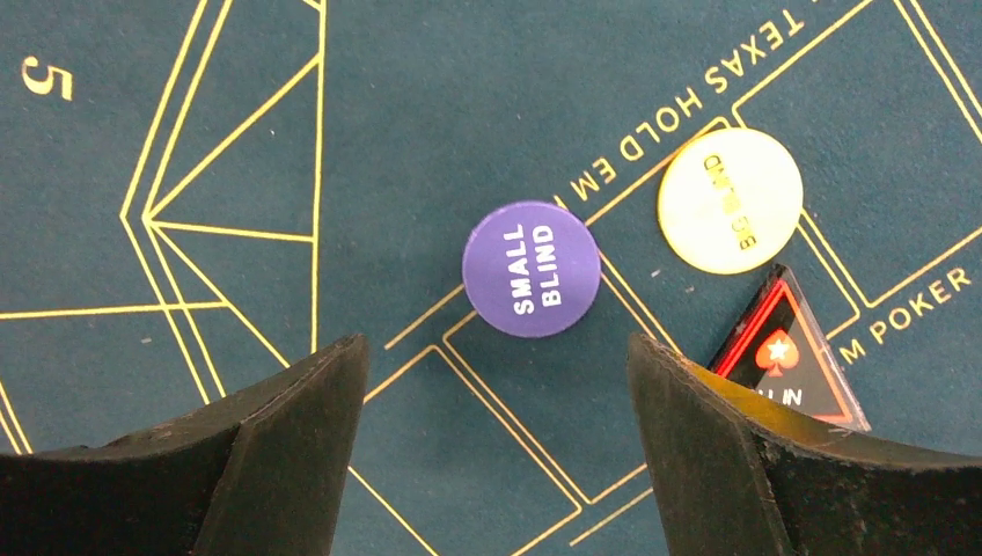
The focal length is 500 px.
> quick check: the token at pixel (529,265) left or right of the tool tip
right
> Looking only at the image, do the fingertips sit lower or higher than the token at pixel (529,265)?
lower
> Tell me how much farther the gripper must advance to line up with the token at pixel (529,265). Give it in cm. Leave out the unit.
4.1
